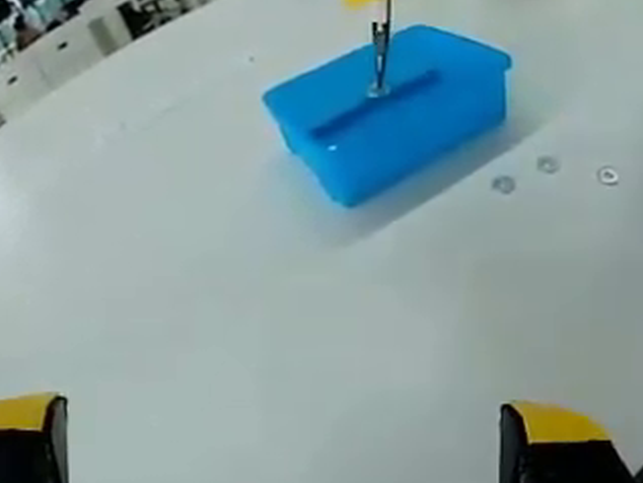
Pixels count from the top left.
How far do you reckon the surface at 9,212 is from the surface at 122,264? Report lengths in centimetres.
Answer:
Looks like 31.2 cm.
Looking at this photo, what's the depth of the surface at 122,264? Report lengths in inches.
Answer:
Close to 12.9 in.
